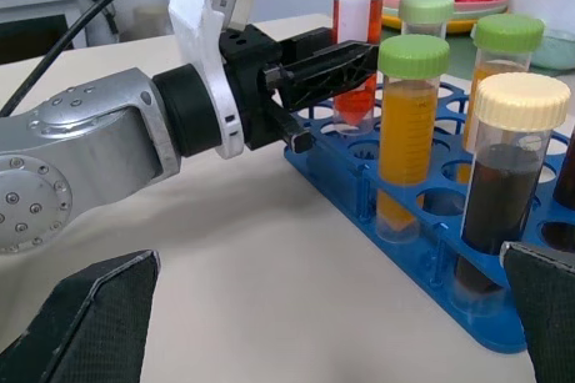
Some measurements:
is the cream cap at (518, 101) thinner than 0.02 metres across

no

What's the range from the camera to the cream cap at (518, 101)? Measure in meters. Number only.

0.186

